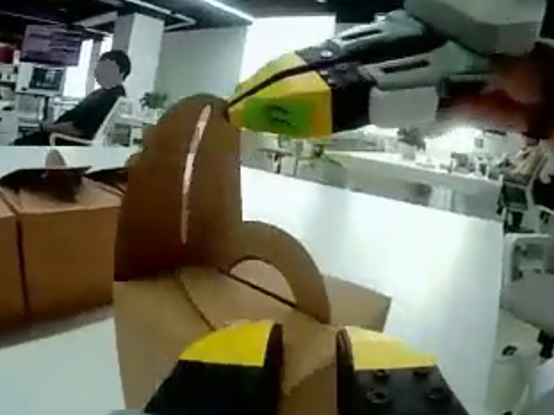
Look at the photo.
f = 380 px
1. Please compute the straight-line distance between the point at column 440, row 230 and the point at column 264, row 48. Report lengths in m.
5.157 m
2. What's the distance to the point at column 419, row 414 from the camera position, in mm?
68 mm
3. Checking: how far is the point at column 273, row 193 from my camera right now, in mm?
818 mm
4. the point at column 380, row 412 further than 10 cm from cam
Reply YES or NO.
NO
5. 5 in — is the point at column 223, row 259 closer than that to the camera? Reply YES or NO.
NO
